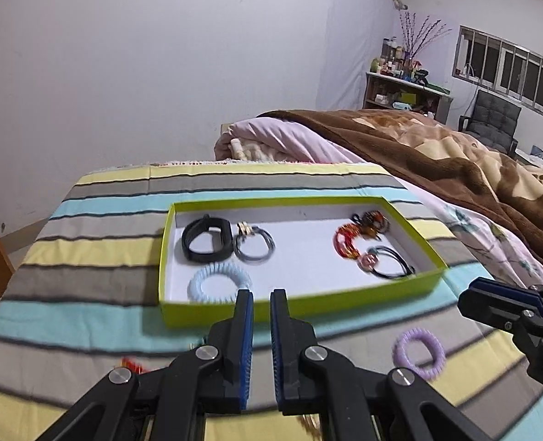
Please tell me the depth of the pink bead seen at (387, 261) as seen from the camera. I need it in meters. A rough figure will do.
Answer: 0.31 meters.
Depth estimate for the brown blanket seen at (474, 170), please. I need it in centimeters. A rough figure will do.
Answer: That's 65 centimeters.
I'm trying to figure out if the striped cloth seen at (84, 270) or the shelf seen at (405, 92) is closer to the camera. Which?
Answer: The striped cloth is closer to the camera.
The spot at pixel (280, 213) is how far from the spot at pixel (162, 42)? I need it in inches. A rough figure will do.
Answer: The distance is about 45 inches.
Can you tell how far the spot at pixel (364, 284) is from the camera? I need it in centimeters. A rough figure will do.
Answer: It's roughly 27 centimeters from the lens.
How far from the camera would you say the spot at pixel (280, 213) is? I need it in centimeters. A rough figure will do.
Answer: About 35 centimeters.
